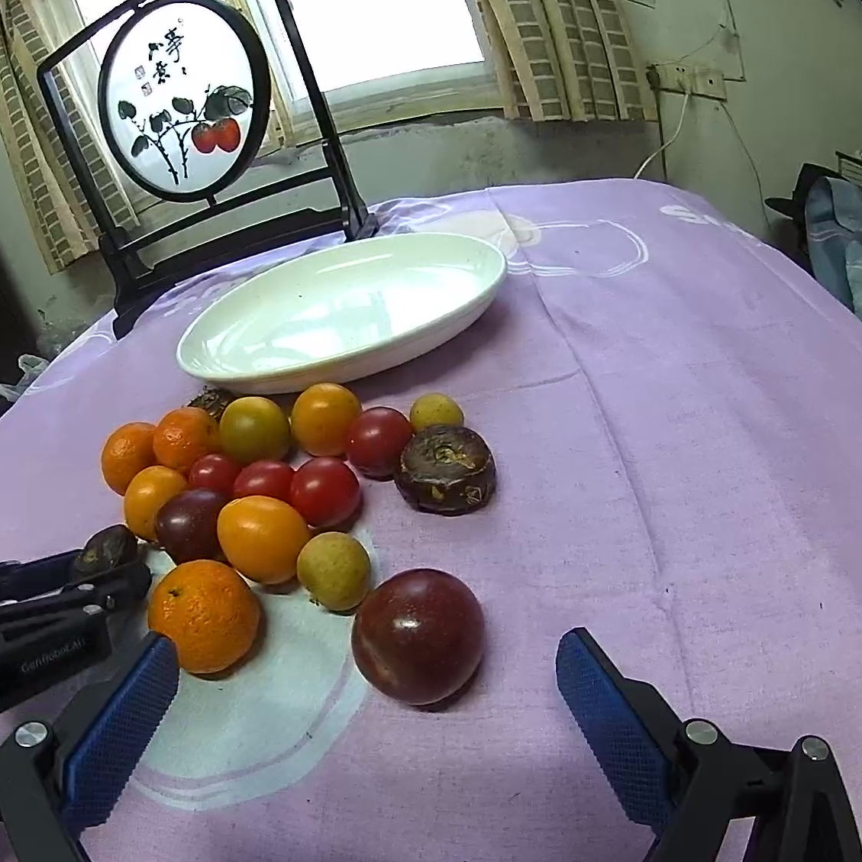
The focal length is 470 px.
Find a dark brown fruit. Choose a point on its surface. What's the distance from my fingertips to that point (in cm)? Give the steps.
Where the fingertips would meet: pixel (373, 632), depth ~ 12.9 cm
Dark brown fruit: pixel (420, 631), depth ~ 12.4 cm
Forward = object depth - fingertip depth = 12.4 - 12.9 = -0.5 cm
Right of the fingertips ~ 1.3 cm
Down from the fingertips ~ -0.2 cm
Distance = sqrt(forward**2 + right**2 + down**2) = sqrt((-0.5)**2 + 1.3**2 + (-0.2)**2) = 1.4 cm
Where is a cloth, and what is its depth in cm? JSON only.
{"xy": [734, 489], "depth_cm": 15.4}
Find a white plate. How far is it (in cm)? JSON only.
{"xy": [348, 311], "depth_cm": 35.9}
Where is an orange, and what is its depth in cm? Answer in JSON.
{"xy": [204, 607], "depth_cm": 15.5}
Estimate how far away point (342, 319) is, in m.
0.35
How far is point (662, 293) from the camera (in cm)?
26.4
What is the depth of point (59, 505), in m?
0.29
